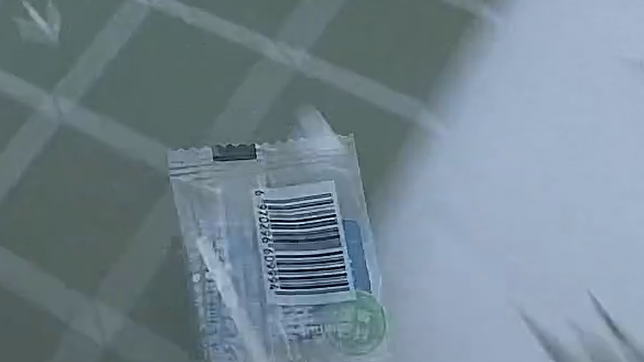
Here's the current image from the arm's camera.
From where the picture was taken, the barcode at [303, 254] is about 134 mm away.
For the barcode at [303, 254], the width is 14 mm.
